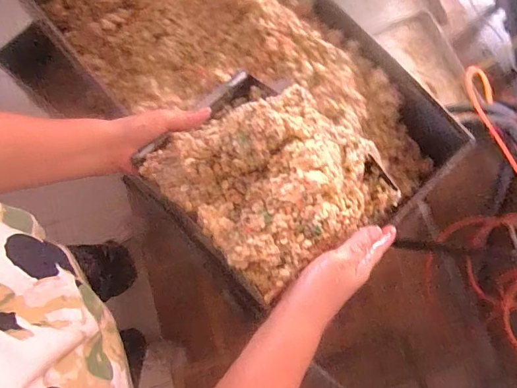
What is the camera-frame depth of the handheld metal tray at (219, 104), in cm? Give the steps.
Edges: (232, 276), (375, 157)
True span across the line of sight ≈ 21.0 cm
Apparent span = sqrt((375 - 232)^2 + (276 - 157)^2) = 186 px
Focal length ≈ 390 px
Distance from the camera = focal length * true span / apparent span = 390 * 21.0 / 186 = 44.0 cm
